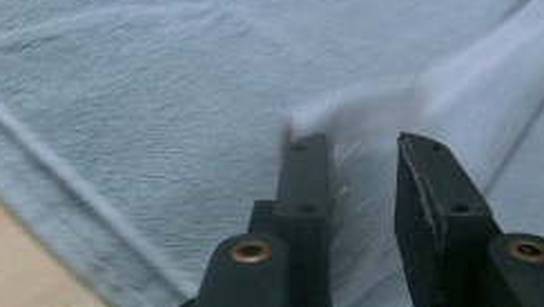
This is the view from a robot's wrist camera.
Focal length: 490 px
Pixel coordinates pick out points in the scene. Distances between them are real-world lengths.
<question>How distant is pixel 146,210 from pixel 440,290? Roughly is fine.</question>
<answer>~124 millimeters</answer>
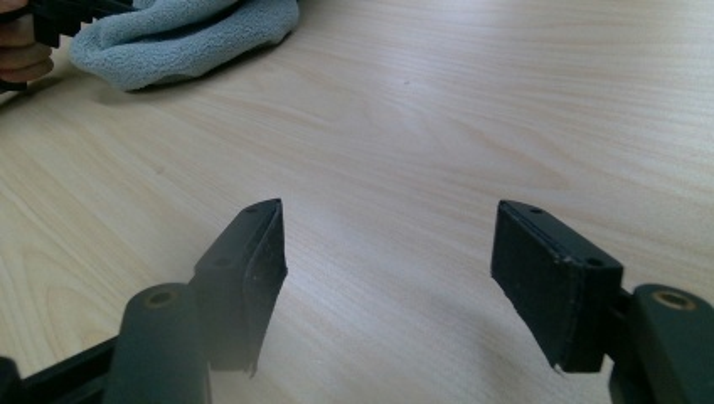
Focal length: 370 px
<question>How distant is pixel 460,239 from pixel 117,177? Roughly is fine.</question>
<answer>~217 millimeters</answer>
